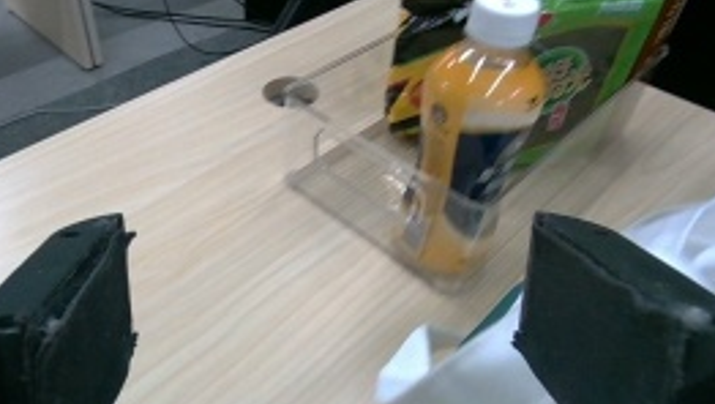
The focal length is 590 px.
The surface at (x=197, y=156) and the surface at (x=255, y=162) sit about 4.5cm from each other.
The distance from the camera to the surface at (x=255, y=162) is 45.1cm.
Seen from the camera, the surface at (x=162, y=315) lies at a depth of 34.0cm.
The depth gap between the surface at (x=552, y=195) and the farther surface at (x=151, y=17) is 148.4cm.
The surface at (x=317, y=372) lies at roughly 32.6cm from the camera.
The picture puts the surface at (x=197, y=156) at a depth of 44.8cm.
